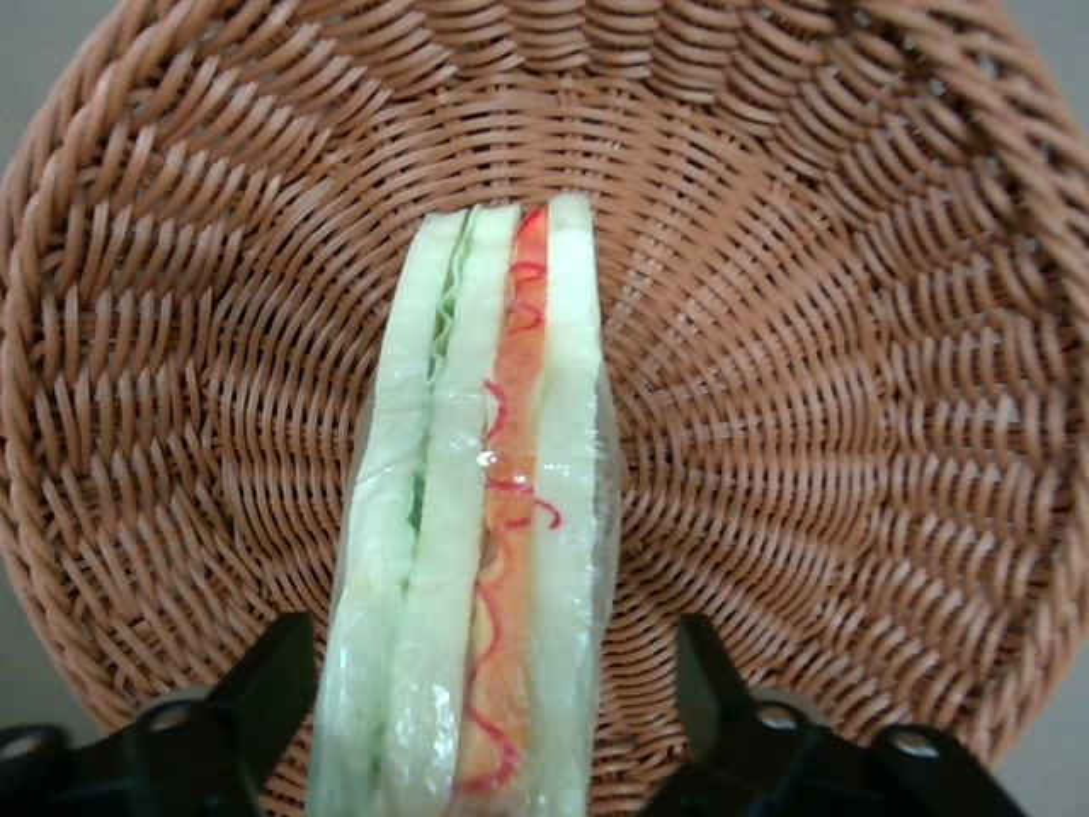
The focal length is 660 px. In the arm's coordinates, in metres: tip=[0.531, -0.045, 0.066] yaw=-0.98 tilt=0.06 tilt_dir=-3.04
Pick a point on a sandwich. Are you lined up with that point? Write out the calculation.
Sandwich: pixel (478, 545)
Spot straight below the gripper: (500, 628)
Gap right in the image ≈ 0.000 m
Gap up in the image ≈ 0.036 m
Image right, in the arm's axes = (cos(yaw), sin(yaw)) = (cos(-0.98), sin(-0.98)) = (0.557, -0.830)
Image up, in the arm's axes = (-sin(yaw), cos(yaw)) = (0.830, 0.557)
Move = gap right × image right + gap up × image up = 0.000 × (0.557, -0.830) + 0.036 × (0.830, 0.557) = (0.030, 0.020) m
Target = tip + move = (0.531, -0.045) + (0.030, 0.020) = (0.561, -0.025) m
Distance to move = √(0.030² + 0.020²) = 0.036 m
Lined up (within 0.02 m)? 0.036 ≥ 0.02, so no
